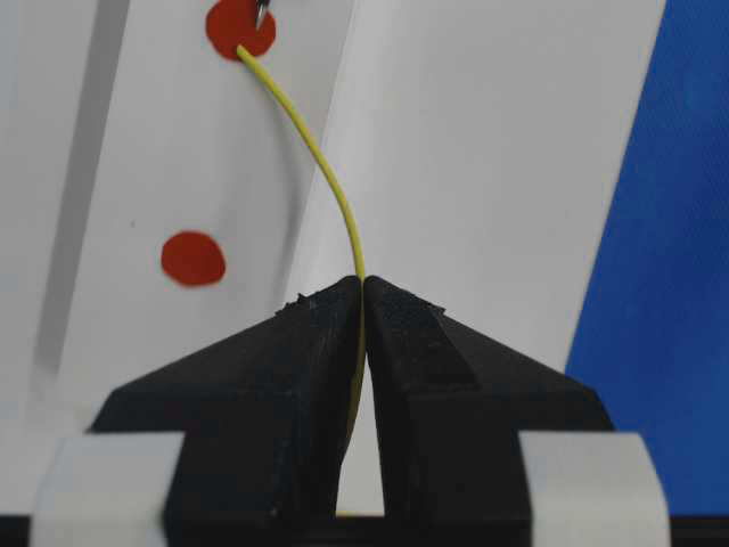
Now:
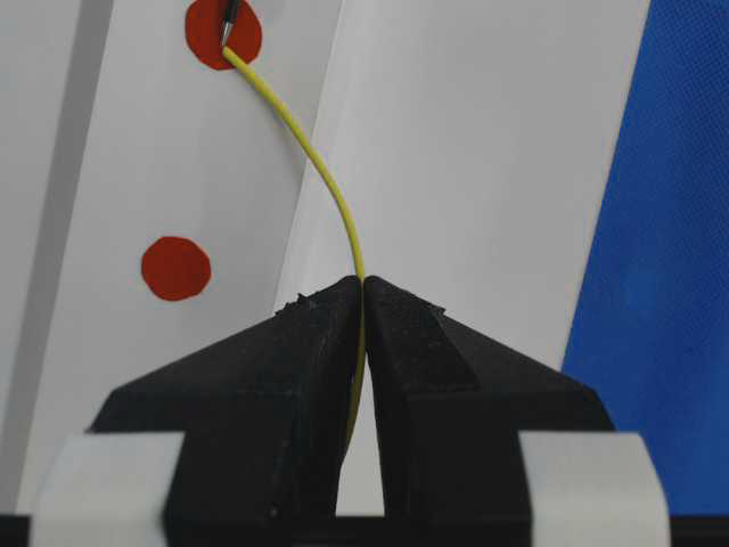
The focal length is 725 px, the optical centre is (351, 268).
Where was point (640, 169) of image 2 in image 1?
out of view
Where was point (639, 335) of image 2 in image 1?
[690, 139]
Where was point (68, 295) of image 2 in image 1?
[134, 52]
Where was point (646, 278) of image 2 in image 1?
[699, 81]
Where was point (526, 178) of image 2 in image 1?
out of view
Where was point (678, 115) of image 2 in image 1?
out of view
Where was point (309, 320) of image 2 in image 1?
on the gripper
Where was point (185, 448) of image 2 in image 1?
on the gripper
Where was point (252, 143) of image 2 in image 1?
out of view
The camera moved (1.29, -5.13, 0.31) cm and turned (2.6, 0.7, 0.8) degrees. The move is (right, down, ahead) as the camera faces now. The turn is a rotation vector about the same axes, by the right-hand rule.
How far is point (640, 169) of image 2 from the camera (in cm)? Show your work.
In image 1: out of view, so can't triangulate
Depth ~ 21.5 cm
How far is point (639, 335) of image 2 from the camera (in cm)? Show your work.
In image 1: (690, 139)
Lens distortion: small
Without the rotation = (690, 139) rotated by (-2.6, -0.7, -0.8) degrees = (675, 169)
Parallax in y = 169 - 335 = -166 px
Pixels from centre = 169 - 268 = -99 px
Depth = (focal length * move down - pixels from centre * move ahead) / parallax = (725 * (-5.13) - (-99) * 0.31) / (-166) = (-3719.25 - (-30.69)) / (-166) = -3688.56 / (-166) = 22.2 cm
